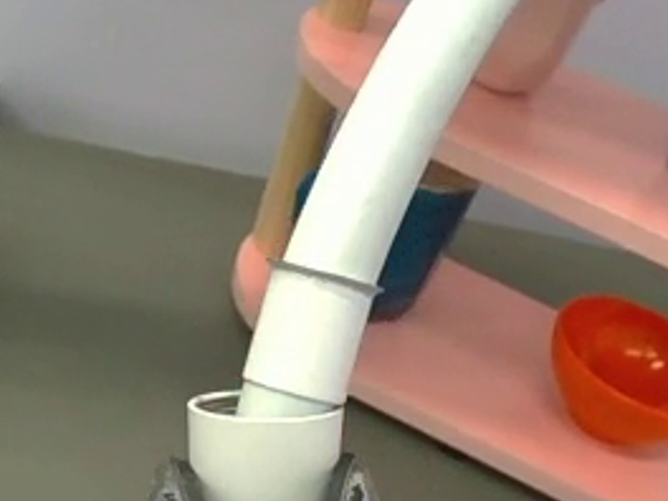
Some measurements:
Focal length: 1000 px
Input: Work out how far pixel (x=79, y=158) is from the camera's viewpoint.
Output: About 776 millimeters.
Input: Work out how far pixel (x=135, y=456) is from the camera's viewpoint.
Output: About 533 millimeters.
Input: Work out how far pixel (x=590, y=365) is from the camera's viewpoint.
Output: About 633 millimeters.
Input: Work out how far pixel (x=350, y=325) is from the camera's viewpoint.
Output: About 148 millimeters.
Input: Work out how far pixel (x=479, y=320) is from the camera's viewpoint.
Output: About 693 millimeters.
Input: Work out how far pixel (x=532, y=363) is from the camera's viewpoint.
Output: About 667 millimeters.
